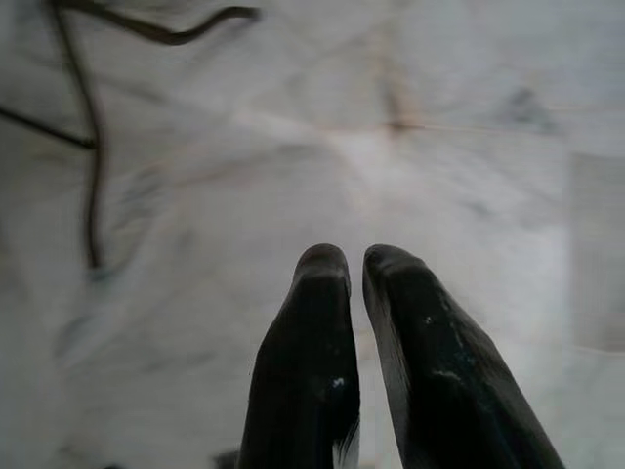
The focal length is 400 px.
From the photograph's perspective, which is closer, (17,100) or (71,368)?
(71,368)

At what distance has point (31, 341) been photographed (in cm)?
78.9

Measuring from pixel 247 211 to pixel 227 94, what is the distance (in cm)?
26.6

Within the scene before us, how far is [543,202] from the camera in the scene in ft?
2.41

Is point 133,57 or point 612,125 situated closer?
point 612,125

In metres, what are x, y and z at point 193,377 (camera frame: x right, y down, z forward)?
(-0.227, 0.280, 0.741)

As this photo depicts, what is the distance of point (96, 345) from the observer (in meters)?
0.77

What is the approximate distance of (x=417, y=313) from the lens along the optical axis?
2.51 inches

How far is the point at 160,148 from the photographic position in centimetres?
81.6

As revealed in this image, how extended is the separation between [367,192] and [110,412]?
25.81 inches

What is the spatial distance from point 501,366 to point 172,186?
0.81 metres

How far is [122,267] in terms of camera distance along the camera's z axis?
780mm

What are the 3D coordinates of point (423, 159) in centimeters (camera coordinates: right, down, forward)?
(21.1, -13.5, 75.6)

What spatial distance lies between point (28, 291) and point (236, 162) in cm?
50.2

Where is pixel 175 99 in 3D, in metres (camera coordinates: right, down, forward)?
(-0.297, -0.281, 0.843)

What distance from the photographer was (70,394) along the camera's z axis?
0.77 metres

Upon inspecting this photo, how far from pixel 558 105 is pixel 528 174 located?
16.2cm

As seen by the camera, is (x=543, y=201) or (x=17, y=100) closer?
(x=543, y=201)

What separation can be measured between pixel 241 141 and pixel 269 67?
0.584 ft

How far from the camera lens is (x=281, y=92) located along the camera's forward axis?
2.695ft

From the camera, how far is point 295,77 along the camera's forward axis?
2.714 feet
